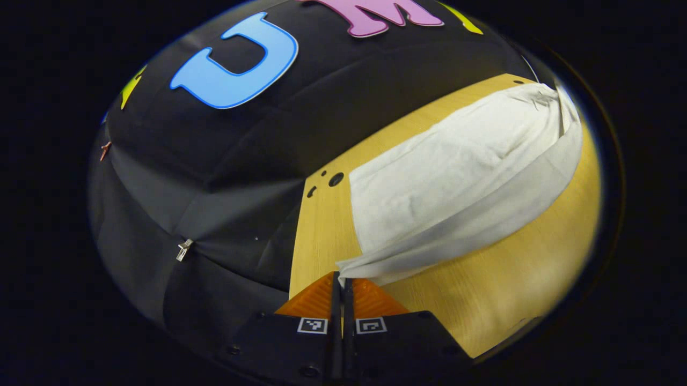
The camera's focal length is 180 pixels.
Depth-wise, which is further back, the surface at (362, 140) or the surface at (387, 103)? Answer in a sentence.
As for the surface at (362, 140) and the surface at (387, 103), the farther away is the surface at (362, 140).
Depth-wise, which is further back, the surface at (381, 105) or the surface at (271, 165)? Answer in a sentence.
As for the surface at (381, 105) and the surface at (271, 165), the farther away is the surface at (271, 165).
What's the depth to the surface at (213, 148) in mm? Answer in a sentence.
The photo places the surface at (213, 148) at a depth of 387 millimeters.
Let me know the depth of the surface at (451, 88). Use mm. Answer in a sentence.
Along the camera's viewing axis, the surface at (451, 88) is 357 millimeters out.
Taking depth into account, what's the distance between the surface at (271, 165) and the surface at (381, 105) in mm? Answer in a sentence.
The surface at (271, 165) and the surface at (381, 105) are 401 millimeters apart.
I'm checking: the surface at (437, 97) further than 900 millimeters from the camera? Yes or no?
no
